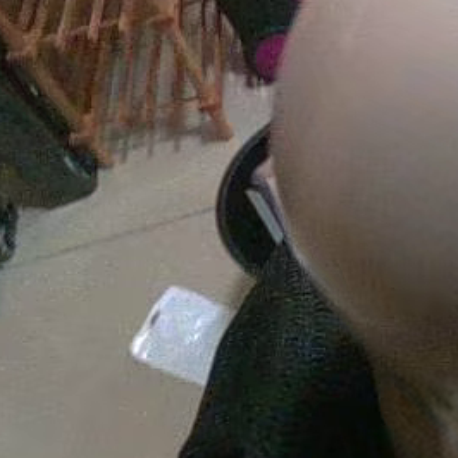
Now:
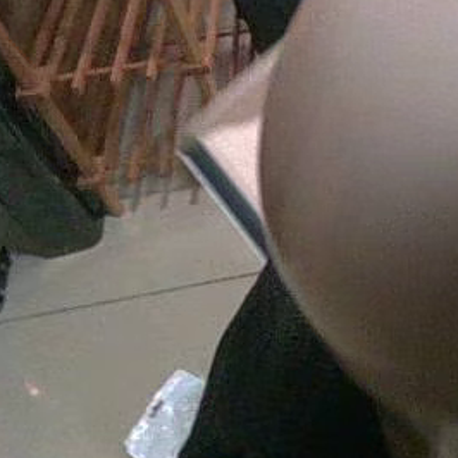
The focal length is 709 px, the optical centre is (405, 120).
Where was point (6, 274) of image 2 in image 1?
[14, 224]
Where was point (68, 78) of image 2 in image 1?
[51, 39]
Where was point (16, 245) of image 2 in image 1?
[20, 200]
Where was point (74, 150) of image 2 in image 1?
[64, 108]
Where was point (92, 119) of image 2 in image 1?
[76, 77]
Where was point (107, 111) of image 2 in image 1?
[91, 70]
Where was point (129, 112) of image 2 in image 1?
[113, 79]
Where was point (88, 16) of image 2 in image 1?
out of view
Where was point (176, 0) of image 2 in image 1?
out of view
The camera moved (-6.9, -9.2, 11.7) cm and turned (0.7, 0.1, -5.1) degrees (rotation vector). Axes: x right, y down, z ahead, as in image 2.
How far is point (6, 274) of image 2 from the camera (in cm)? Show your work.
Same point in image 1: (14, 224)
Lens distortion: too large to triangulate
Estimated depth ≈ 97.8 cm
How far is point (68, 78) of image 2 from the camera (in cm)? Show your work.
Same point in image 1: (51, 39)
Lens distortion: small
Without the rotation = (51, 39) rotated by (-0.7, -0.1, 5.1) degrees = (58, 17)
Shift in y = 17 − 78 = -61 px
Pixels from centre = 17 − 120 = -103 px
Depth = (focal length × move down − pixels from centre × move ahead) ÷ shift = (709 × (-9.2) − (-103) × 11.7) ÷ (-61) = (-6522.8 − (-1205.1)) ÷ (-61) = -5317.7 ÷ (-61) = 87.2 cm
